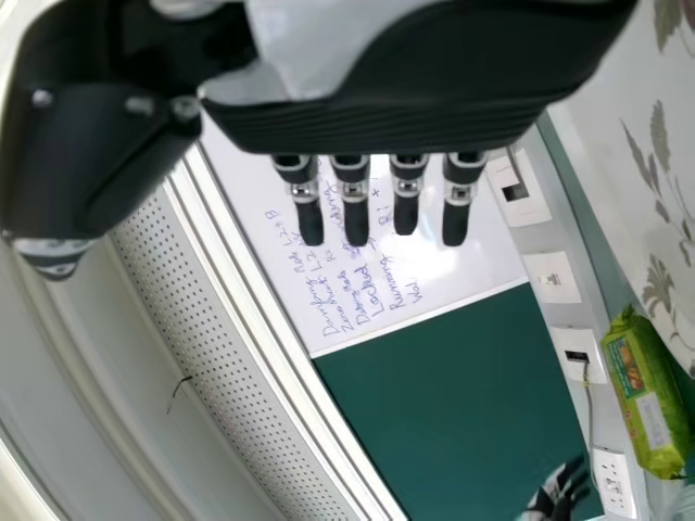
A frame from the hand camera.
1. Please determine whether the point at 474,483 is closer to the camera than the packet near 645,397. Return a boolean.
false
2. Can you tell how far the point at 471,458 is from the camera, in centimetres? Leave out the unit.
107.8
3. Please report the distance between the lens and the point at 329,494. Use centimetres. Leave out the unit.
138.5
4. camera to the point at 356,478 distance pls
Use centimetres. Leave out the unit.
127.8
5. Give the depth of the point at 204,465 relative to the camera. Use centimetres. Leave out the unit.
144.3
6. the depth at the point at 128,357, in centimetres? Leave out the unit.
139.2
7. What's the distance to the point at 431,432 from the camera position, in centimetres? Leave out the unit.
110.8
